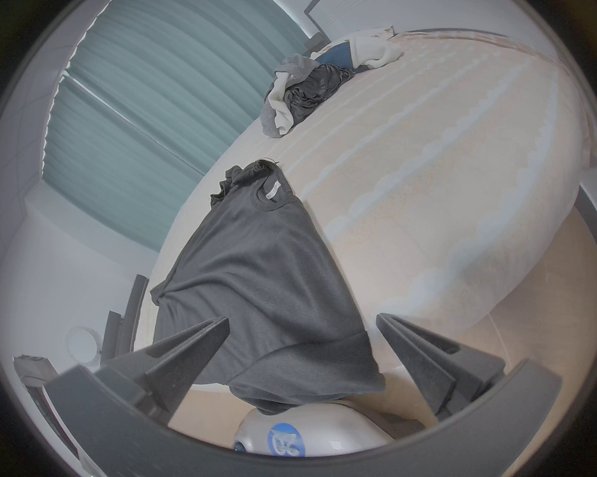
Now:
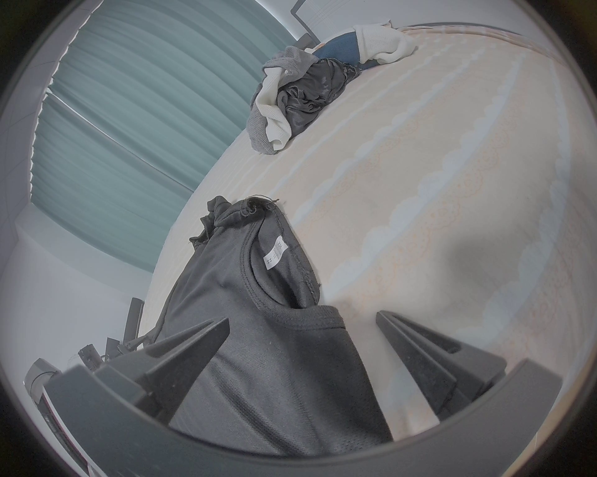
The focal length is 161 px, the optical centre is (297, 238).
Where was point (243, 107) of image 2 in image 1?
[255, 99]
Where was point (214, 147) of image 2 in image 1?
[226, 135]
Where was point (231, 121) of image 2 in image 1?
[243, 111]
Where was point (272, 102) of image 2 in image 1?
[280, 99]
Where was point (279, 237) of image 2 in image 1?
[277, 182]
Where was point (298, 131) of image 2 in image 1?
[298, 121]
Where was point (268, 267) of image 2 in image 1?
[268, 198]
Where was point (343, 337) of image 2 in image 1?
[303, 215]
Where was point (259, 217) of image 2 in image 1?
[265, 174]
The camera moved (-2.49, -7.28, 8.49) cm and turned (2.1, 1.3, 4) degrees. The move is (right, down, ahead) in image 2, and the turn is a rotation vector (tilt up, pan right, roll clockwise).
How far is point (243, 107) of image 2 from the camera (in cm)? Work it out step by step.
Match in image 1: (255, 99)
Lens distortion: too large to triangulate
Depth ≈ 111.8 cm
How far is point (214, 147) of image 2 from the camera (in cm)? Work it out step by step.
Match in image 1: (226, 135)
Lens distortion: too large to triangulate
Depth ≈ 126.4 cm
